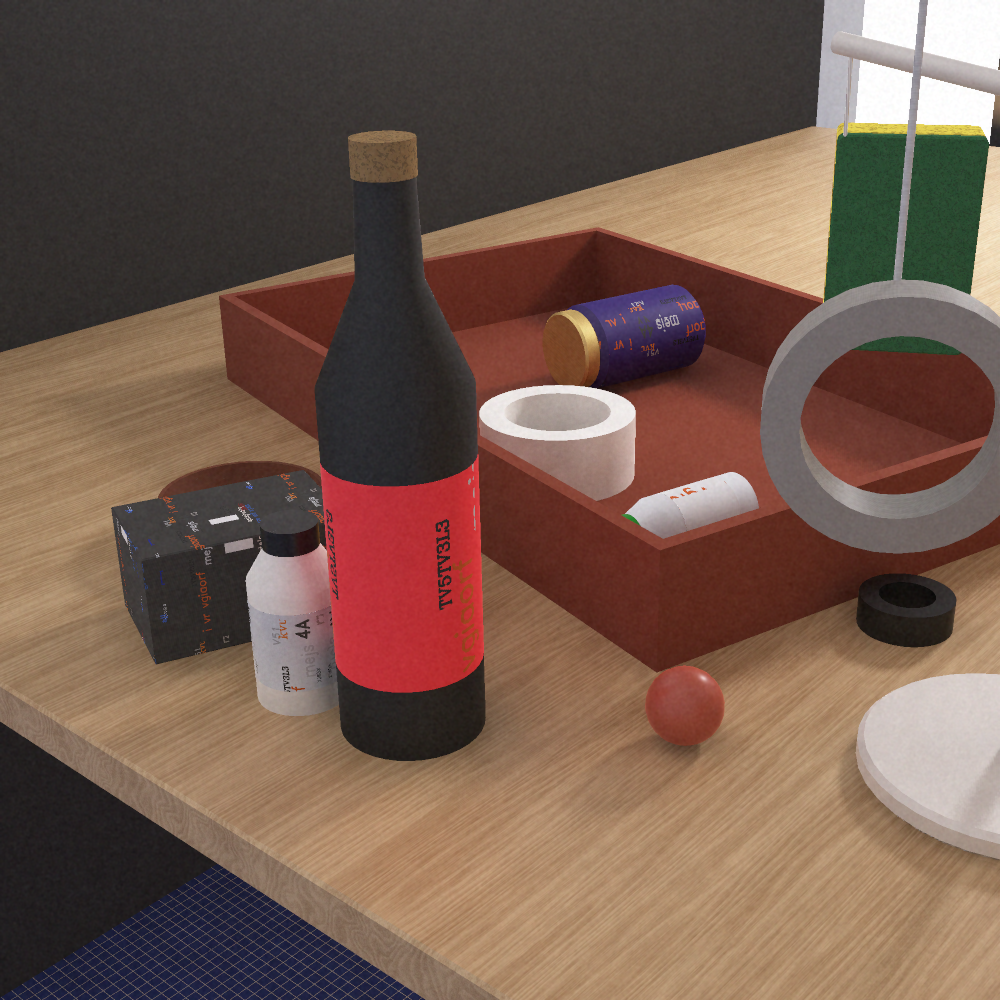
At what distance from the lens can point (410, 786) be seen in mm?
702

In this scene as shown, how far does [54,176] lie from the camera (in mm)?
1334

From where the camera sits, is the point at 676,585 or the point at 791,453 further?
the point at 676,585

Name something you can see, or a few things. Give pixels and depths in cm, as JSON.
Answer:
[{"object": "jar", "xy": [624, 337], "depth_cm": 117.1}, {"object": "ball", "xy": [684, 705], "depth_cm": 70.6}]

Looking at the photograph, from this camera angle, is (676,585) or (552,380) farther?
(552,380)

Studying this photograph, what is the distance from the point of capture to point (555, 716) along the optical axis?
756 millimetres

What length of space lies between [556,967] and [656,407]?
643 mm

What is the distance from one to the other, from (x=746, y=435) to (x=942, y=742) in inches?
17.15

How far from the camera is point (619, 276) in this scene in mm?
1394

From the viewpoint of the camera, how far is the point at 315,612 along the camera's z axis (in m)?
0.74

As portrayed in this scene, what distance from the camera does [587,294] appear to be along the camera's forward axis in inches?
56.25

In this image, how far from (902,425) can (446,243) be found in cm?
71.8

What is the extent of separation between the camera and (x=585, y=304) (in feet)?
3.88

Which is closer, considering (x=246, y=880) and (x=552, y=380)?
(x=246, y=880)

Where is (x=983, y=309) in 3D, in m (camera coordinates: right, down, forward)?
(0.184, -0.072, 0.548)

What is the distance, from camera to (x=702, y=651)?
2.653 ft

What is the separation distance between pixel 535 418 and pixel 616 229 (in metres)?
0.72

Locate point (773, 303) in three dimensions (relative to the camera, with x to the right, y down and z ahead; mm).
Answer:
(231, -166, 1218)
